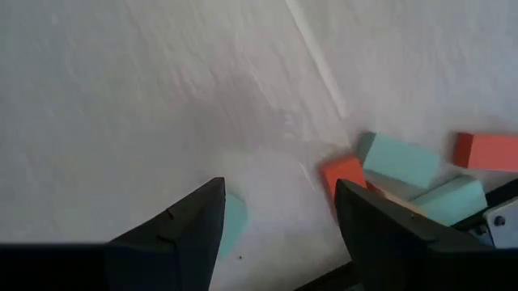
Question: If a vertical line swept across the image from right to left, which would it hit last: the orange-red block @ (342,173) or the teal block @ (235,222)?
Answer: The teal block

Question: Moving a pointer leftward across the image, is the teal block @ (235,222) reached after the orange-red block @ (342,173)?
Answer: Yes

